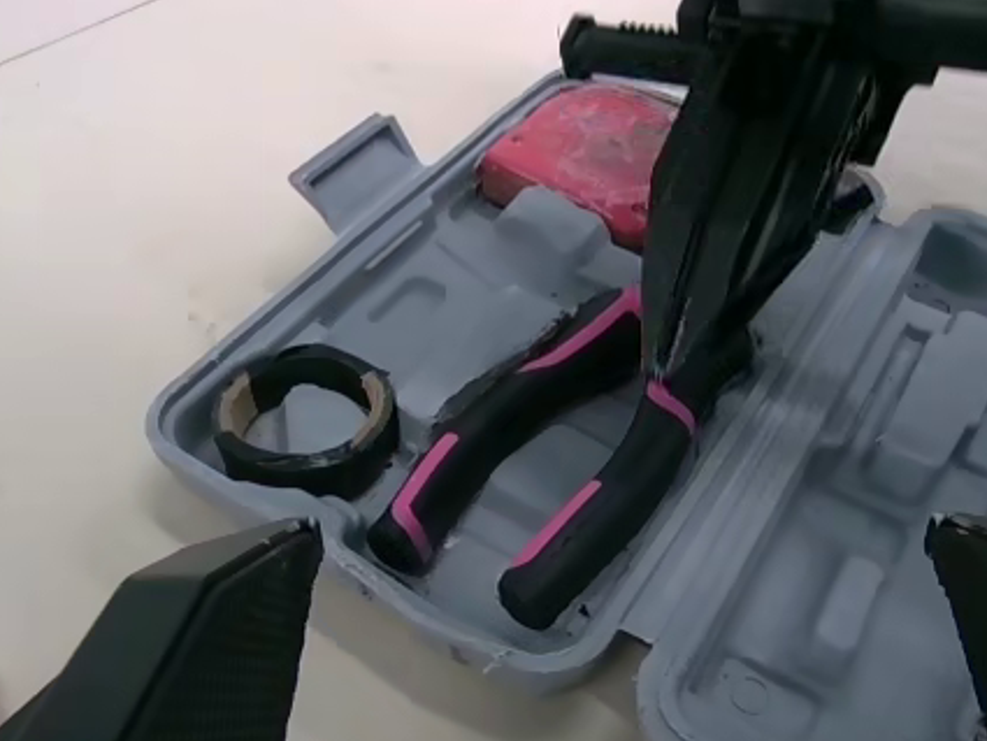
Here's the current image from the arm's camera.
<question>Which is closer to the camera if you compare the black-and-pink pliers and the red tape measure?</question>
<answer>I'd say the black-and-pink pliers.</answer>
<question>8 centimeters: is the black tape roll wider than that? Answer yes or no.</question>
<answer>no</answer>
